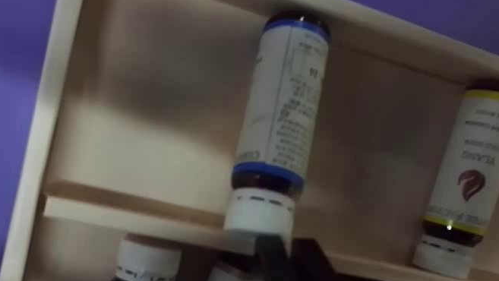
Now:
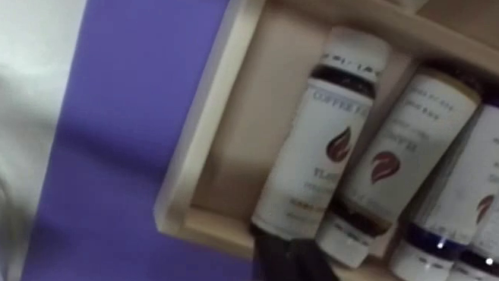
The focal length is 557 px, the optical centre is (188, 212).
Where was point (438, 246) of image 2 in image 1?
out of view
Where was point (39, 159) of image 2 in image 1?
out of view
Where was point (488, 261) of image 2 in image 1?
out of view
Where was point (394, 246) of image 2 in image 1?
out of view
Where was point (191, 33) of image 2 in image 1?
out of view
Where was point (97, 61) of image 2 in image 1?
out of view
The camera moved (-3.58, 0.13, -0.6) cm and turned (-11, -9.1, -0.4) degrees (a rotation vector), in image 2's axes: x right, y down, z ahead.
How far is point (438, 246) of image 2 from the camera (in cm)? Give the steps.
Match in image 1: out of view, so can't triangulate
Estimated depth ~ 21.3 cm
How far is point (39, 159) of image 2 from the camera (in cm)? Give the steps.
Match in image 1: out of view, so can't triangulate
Estimated depth ~ 20.5 cm
